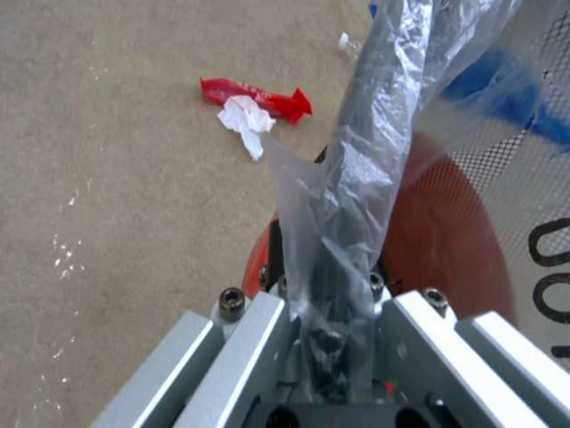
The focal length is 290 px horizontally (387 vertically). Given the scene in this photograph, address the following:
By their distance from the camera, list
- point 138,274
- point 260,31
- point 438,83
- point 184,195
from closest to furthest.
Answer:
point 438,83
point 138,274
point 184,195
point 260,31

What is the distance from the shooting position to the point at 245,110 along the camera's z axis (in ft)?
1.85

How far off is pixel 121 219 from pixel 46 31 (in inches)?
12.71

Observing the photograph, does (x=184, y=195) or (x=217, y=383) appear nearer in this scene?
(x=217, y=383)

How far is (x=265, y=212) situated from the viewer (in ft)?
1.66

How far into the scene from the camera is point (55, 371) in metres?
0.32

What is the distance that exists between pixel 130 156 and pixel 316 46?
53.3 cm

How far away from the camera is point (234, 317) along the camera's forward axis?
9.2 centimetres

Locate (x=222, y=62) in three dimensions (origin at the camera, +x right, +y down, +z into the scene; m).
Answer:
(-0.136, -0.245, 0.630)

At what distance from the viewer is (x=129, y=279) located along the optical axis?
1.275 ft

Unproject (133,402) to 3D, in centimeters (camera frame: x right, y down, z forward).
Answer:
(-3.3, 3.1, 6.2)

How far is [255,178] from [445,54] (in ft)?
1.42

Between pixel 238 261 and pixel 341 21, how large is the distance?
707 mm

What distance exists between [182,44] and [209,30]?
0.268ft

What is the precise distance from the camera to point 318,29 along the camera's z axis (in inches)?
32.35

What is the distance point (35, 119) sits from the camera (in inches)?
17.17

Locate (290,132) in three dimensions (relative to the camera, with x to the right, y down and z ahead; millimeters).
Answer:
(11, -126, 609)

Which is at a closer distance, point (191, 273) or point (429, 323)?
point (429, 323)

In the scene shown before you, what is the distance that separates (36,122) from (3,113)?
0.04 m

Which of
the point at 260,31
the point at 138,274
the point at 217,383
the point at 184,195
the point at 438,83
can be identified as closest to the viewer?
the point at 217,383

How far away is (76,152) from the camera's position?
437mm

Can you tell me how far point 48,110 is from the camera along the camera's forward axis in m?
0.45

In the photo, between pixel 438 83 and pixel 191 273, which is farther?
pixel 191 273
